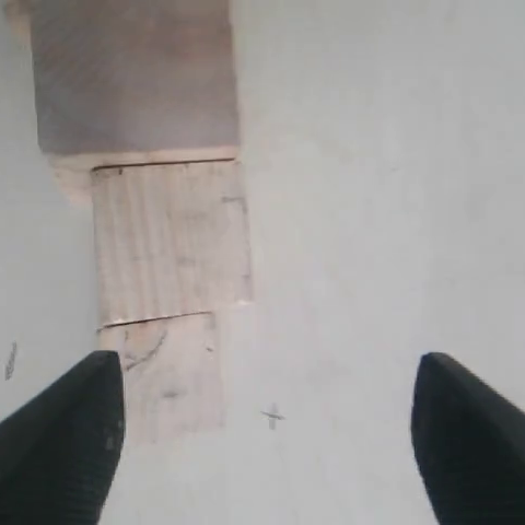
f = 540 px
How much left-right adjustment before the fingers are lined up with the smallest cube at (173, 375) in centimetres? Positive means right.
-2.8
Determine if the end effector, advanced 6 centimeters along its pointing direction, would still be short of the smallest cube at (173, 375). Write 1 for yes and 0 for no.
0
